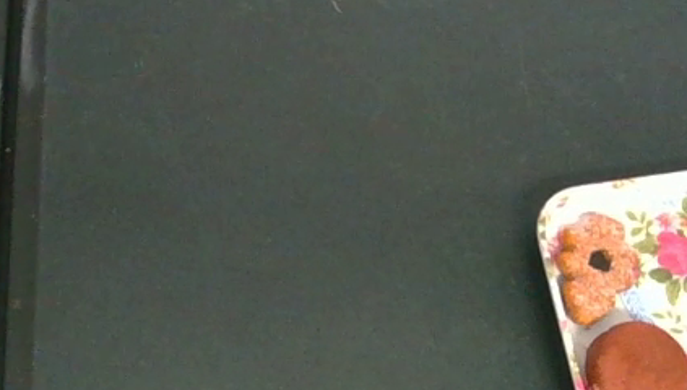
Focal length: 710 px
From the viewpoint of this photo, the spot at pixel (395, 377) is 33.3 centimeters away.
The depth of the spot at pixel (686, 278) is 37.0 centimeters.
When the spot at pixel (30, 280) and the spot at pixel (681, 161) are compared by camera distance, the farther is the spot at pixel (681, 161).
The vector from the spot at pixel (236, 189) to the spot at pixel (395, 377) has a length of 12.1 centimeters.
